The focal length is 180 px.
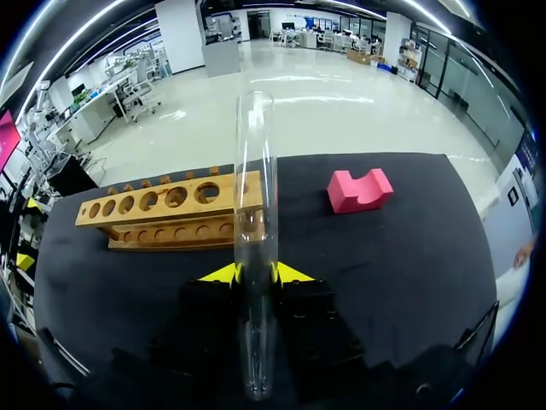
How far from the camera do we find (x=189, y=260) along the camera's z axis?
0.191 meters

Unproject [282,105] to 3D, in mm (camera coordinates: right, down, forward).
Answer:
(260, -1148, 2005)

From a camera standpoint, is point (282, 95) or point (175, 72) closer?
point (282, 95)

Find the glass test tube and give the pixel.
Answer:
[257, 214]

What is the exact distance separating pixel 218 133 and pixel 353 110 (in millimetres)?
1733

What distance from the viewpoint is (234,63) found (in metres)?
2.739

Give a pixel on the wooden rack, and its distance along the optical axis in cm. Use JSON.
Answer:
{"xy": [163, 209], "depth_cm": 13.7}

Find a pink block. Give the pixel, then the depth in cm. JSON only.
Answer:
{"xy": [358, 190], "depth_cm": 20.4}

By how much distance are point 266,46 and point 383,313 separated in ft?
19.476

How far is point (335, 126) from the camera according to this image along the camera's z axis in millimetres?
1728

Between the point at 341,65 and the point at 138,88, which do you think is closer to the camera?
the point at 138,88

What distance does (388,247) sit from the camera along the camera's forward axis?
0.602 feet

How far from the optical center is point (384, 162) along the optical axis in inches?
10.58

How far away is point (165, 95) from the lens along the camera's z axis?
2.648 metres

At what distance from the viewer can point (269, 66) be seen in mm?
3028

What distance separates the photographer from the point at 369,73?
3.031 metres

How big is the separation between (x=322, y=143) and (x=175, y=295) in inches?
65.65

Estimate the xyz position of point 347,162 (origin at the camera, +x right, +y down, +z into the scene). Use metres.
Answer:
(0.141, -0.059, 0.269)

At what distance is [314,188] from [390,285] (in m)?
0.167
